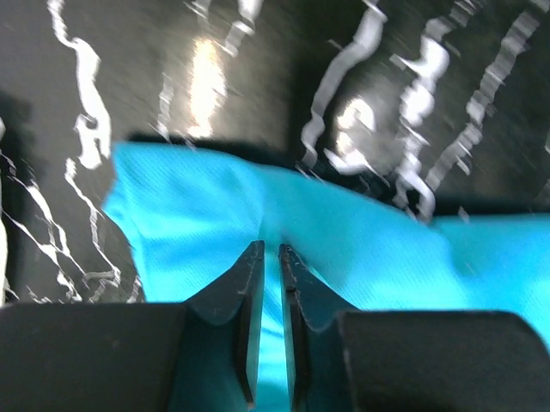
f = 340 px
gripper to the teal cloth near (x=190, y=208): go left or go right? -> Left
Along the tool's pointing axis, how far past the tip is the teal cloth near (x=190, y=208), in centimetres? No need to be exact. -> 1 centimetre
